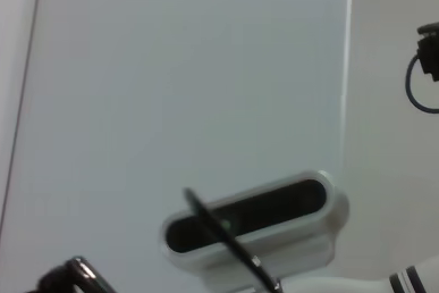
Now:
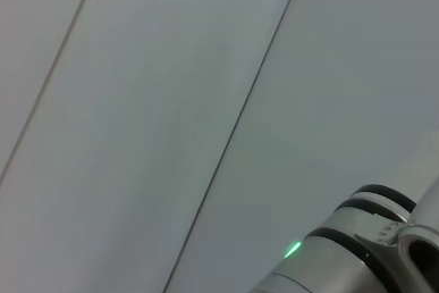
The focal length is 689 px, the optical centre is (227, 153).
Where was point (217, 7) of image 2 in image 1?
out of view
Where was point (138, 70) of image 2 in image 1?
out of view
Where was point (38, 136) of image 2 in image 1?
out of view
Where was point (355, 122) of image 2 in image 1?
[133, 198]
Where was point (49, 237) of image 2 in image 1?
out of view
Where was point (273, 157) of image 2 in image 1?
[53, 262]
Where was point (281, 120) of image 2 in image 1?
[51, 219]
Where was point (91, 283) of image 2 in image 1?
out of view
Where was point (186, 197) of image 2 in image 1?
out of view
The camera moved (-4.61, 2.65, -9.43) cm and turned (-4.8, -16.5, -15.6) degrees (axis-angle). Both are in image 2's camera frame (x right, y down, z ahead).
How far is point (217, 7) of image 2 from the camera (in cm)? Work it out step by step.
Match in image 1: out of view, so can't triangulate
Depth ~ 81.5 cm
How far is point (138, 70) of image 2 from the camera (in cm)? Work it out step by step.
Match in image 1: out of view, so can't triangulate
Depth ~ 72.4 cm
